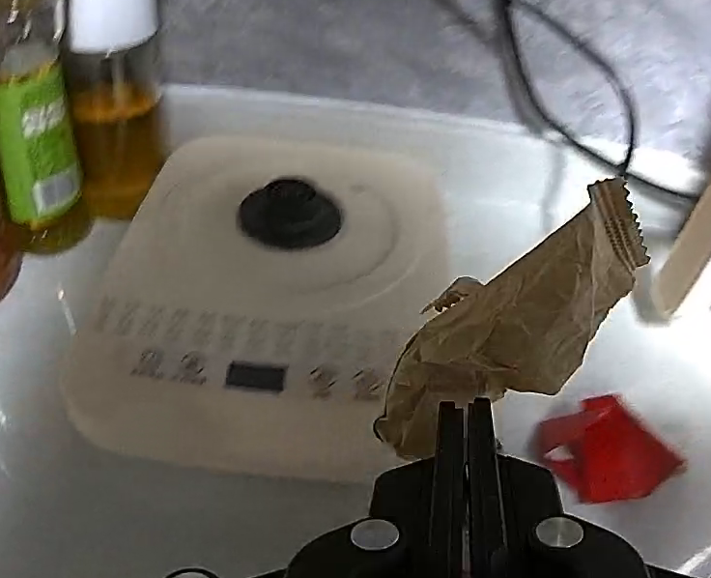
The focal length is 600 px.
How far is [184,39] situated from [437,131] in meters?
0.178

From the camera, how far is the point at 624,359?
0.300 metres

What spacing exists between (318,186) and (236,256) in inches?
2.99

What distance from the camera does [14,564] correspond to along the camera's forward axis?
0.612 ft

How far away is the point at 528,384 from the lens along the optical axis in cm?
11.8

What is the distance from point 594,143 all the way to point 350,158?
0.169m

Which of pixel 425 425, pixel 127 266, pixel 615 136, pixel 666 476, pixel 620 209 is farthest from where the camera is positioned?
pixel 615 136

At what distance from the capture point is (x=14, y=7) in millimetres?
230

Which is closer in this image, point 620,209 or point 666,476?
point 620,209

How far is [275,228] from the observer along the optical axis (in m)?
0.304

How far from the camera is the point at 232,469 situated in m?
0.218

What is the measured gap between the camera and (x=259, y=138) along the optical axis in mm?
376

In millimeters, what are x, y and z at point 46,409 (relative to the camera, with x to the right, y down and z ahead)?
(-143, 55, 243)

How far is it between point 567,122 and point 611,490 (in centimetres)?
25.2

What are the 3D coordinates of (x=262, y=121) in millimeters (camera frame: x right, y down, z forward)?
(-63, -108, 376)

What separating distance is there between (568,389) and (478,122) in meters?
0.190

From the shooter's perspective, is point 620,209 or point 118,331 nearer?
point 620,209

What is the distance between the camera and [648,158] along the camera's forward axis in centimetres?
38.1

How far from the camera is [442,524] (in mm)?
82

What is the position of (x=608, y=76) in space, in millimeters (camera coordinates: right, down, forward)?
(163, -141, 349)

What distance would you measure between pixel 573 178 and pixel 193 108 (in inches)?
10.37

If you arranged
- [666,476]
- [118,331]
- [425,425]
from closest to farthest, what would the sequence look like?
[425,425] < [666,476] < [118,331]

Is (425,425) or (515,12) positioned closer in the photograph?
(425,425)
